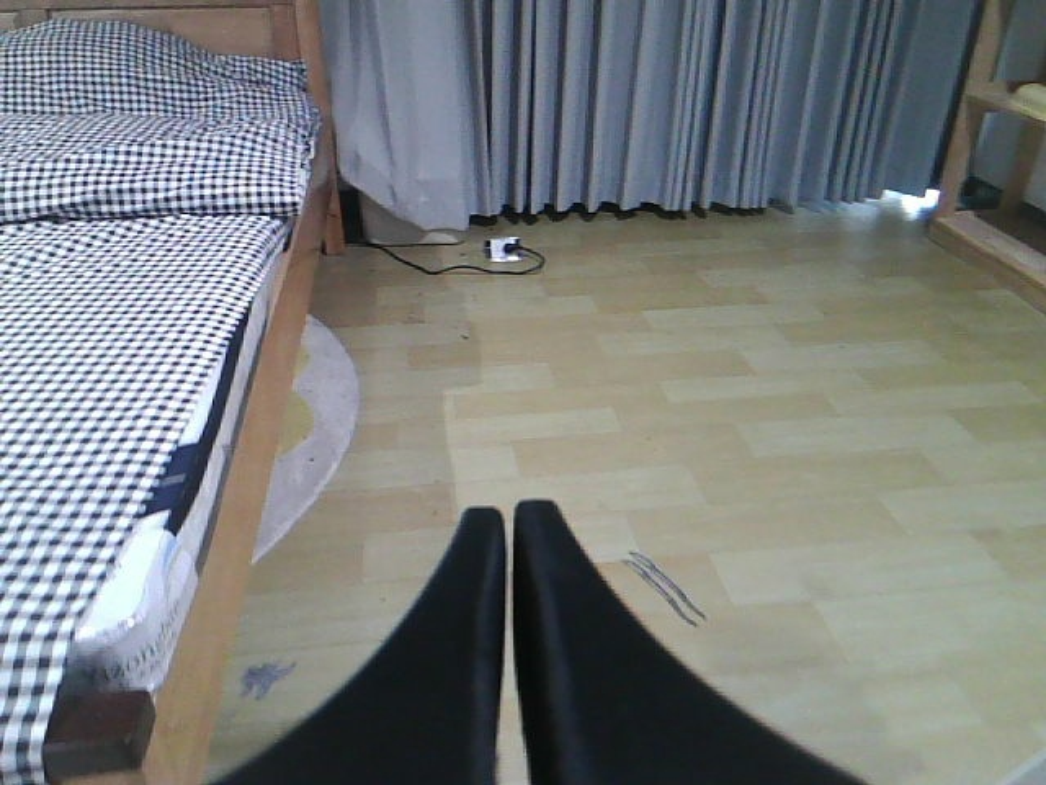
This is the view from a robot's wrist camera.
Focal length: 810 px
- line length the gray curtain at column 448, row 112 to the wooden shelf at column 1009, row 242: 70 in.
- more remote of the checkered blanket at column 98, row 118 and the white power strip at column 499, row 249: The white power strip.
